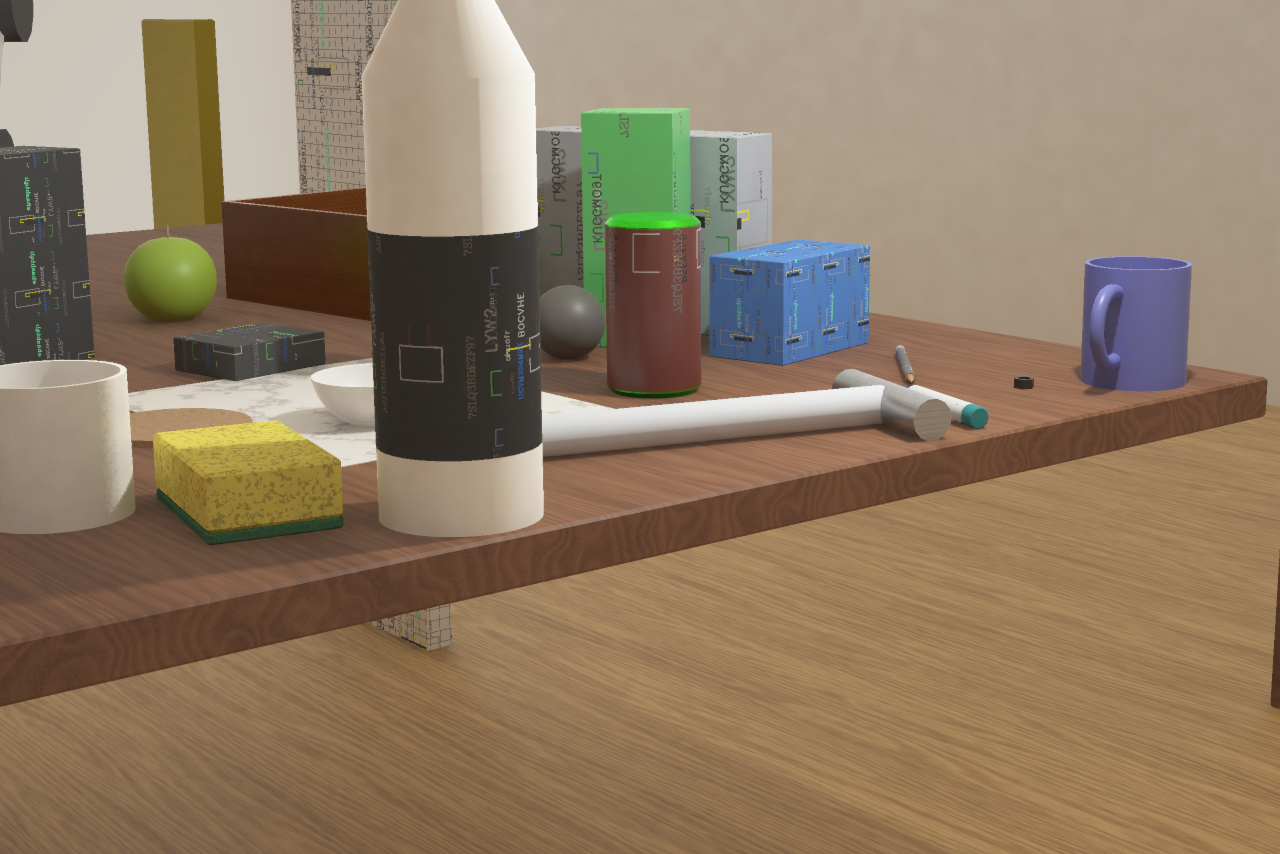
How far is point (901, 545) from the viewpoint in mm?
3331

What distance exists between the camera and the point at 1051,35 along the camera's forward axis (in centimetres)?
475.0

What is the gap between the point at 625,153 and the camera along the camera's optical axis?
1.530 meters

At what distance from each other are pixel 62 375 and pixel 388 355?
0.209 meters

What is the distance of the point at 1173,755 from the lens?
2.406 meters

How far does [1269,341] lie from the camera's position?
4.405 metres

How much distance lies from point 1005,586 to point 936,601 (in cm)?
14.0

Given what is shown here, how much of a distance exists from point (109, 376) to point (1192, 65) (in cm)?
378.2

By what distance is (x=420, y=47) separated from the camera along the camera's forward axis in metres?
0.978

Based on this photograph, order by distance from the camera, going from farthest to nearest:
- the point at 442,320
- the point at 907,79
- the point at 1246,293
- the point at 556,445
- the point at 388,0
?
the point at 907,79, the point at 1246,293, the point at 388,0, the point at 556,445, the point at 442,320

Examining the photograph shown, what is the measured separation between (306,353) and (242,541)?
0.486m

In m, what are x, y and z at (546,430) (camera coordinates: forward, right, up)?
(1.180, -0.056, -0.002)

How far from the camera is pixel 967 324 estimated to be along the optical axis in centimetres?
508.8

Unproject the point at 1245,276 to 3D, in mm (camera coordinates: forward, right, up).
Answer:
(4429, 1350, 336)

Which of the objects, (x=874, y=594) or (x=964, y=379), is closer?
(x=964, y=379)

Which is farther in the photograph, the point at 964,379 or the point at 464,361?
the point at 964,379

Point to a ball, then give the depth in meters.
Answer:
(570, 322), 1.484 meters

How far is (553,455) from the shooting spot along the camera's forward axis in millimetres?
1191

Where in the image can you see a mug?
[1135,323]
